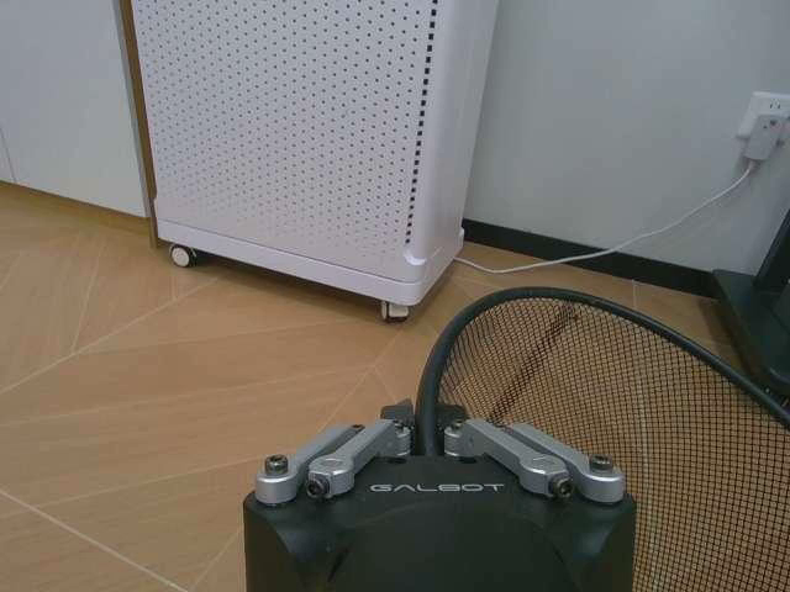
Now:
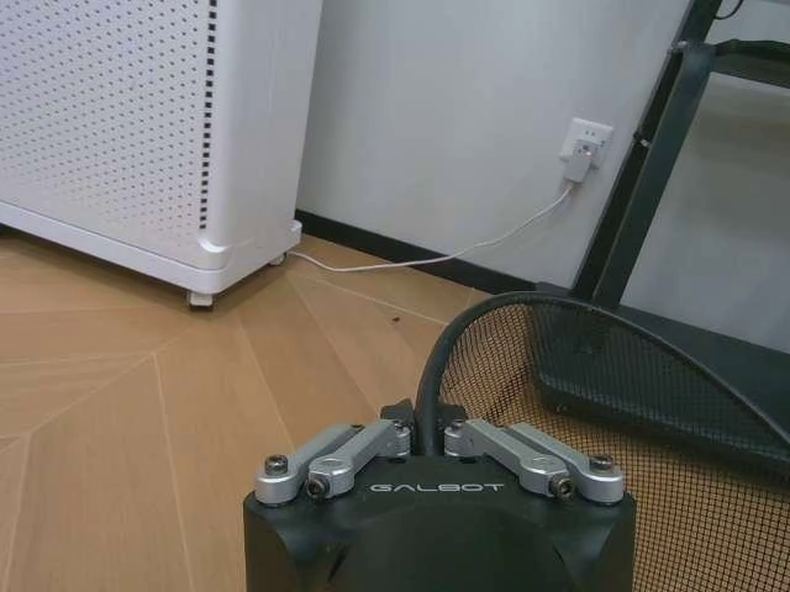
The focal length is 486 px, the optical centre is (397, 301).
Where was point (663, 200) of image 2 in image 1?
out of view
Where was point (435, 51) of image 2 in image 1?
[593, 40]
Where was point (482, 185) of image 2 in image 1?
[646, 174]
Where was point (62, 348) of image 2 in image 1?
[294, 365]
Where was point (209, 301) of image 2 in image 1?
[406, 312]
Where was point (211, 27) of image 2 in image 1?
[428, 48]
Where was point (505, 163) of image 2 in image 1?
[673, 148]
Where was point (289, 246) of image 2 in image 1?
[455, 252]
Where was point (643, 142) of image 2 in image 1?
out of view
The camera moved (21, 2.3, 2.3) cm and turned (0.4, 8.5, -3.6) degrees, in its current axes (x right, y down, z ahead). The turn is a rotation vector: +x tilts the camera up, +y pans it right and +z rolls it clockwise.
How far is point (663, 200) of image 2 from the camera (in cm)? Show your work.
Match in image 1: out of view, so can't triangulate
Estimated depth ~ 101.5 cm
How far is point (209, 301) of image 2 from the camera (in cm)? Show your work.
Match in image 1: (406, 312)
Lens distortion: small
With the camera's turn undone = (406, 312) rotated by (-0.4, -8.5, 3.6) degrees = (333, 314)
Parallax in x = 333 - 209 = 124 px
Pixels from centre = 333 - 397 = -64 px
Depth = (focal length * move right - pixels from centre * move ahead) / parallax = (486 * 21 - (-64) * 2.3) / 124 = (10206 - (-147.2)) / 124 = 10353.2 / 124 = 83.5 cm
